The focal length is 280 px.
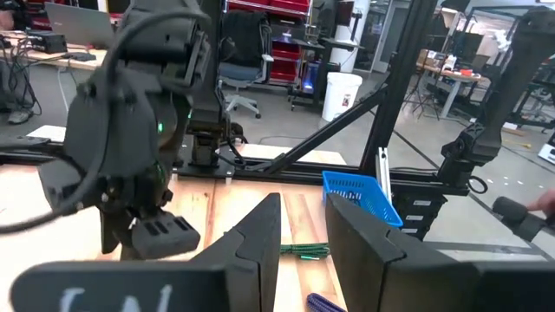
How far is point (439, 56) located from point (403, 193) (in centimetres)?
478.3

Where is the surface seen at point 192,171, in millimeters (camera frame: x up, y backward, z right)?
(-26, -571, -178)

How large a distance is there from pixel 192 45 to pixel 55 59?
5.730 ft

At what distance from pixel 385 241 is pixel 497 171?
392.5cm

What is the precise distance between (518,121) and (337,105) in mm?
3308

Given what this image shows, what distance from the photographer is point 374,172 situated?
61.4 cm

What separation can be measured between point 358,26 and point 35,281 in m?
4.397

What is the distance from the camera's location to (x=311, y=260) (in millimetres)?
430

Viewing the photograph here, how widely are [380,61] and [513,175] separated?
2403mm

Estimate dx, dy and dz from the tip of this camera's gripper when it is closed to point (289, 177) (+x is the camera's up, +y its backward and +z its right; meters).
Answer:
(-0.022, -0.506, 0.010)

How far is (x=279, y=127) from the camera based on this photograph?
3.181 metres

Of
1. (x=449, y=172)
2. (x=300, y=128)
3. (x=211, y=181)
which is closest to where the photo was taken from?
(x=211, y=181)

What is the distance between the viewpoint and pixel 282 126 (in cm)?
325.5

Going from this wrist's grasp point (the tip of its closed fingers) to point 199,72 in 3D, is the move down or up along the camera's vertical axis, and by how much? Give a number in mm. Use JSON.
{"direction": "up", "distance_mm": 99}

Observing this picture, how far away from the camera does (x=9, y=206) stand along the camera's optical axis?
1.406 ft

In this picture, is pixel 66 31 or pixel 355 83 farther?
pixel 355 83

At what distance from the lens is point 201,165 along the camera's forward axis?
1.907 ft

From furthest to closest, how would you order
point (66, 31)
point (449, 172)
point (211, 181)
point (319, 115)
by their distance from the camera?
1. point (319, 115)
2. point (66, 31)
3. point (449, 172)
4. point (211, 181)

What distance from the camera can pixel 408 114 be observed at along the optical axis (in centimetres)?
460.2

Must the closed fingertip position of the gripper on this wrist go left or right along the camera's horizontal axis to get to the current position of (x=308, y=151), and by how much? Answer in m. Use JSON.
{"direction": "right", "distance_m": 0.050}

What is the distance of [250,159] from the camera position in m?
0.645

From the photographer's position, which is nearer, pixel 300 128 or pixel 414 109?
pixel 300 128

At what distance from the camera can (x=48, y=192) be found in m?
0.227

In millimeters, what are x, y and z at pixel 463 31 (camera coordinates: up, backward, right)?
(1949, -4266, 2821)

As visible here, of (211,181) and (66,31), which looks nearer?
(211,181)

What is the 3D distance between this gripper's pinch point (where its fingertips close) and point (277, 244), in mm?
27

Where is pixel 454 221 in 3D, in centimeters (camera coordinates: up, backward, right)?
(-46.9, -207.0, 130.1)
